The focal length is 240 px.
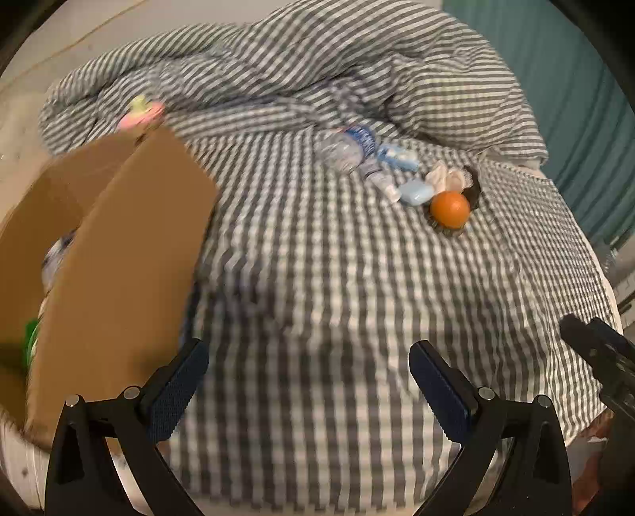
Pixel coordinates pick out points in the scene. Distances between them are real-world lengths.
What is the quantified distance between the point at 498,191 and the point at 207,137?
57.3 centimetres

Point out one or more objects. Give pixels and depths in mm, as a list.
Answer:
- pale blue case (415, 193): 299 mm
- open cardboard box (119, 254): 125 mm
- blue label (362, 137): 314 mm
- rumpled checked duvet (318, 79): 342 mm

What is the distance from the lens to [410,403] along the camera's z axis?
17.6cm

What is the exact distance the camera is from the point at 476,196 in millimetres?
288

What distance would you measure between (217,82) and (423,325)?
47.7 cm

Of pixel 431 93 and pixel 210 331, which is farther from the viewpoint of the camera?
pixel 431 93

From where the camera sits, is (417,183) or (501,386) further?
(417,183)

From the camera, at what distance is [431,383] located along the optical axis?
3.22 inches

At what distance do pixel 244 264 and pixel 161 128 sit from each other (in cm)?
16.6

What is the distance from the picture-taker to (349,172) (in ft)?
1.13

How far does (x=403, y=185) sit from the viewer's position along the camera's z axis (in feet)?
1.03

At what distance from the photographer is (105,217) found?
0.12 meters

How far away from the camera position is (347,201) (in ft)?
1.02

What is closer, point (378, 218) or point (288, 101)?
point (378, 218)

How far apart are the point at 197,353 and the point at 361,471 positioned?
165mm

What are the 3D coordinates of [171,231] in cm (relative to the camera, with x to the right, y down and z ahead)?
(-11.1, -3.2, 17.4)

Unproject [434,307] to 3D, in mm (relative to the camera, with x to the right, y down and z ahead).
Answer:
(131, 38, 230)

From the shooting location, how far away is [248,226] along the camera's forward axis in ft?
0.92
